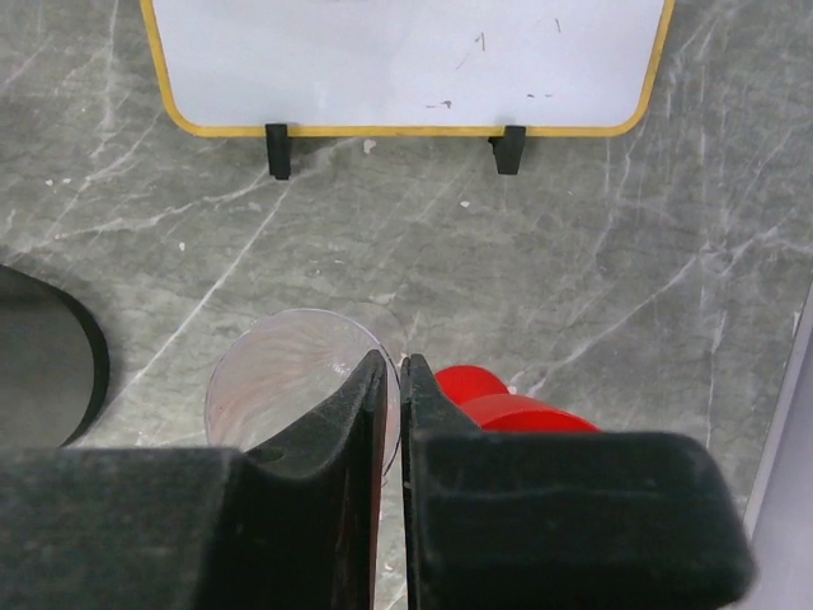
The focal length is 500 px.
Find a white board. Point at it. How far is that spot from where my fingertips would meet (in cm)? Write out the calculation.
Where the fingertips would meet: pixel (405, 358), depth: about 14.9 cm
White board: pixel (323, 66), depth: about 28.9 cm
Forward = object depth - fingertip depth = 28.9 - 14.9 = 14.0 cm
Right of the fingertips: about -5.1 cm
Down from the fingertips: about -15.3 cm
Distance = sqrt(forward^2 + right^2 + down^2) = sqrt(14.0^2 + (-5.1)^2 + (-15.3)^2) = 21.4 cm
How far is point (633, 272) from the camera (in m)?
0.355
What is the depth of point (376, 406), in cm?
12.2
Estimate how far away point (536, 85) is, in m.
0.307
